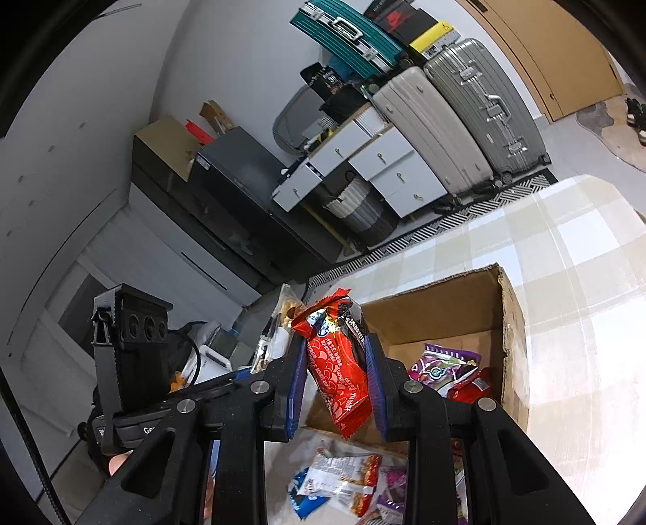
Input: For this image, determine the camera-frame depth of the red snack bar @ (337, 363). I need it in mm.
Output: about 120 mm
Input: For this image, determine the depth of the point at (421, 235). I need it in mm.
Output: about 1546 mm
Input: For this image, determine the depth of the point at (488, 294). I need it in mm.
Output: about 220 mm
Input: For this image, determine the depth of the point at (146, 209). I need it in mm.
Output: about 2583 mm
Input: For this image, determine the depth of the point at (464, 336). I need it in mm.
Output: about 287 mm
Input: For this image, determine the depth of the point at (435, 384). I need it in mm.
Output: about 245 mm
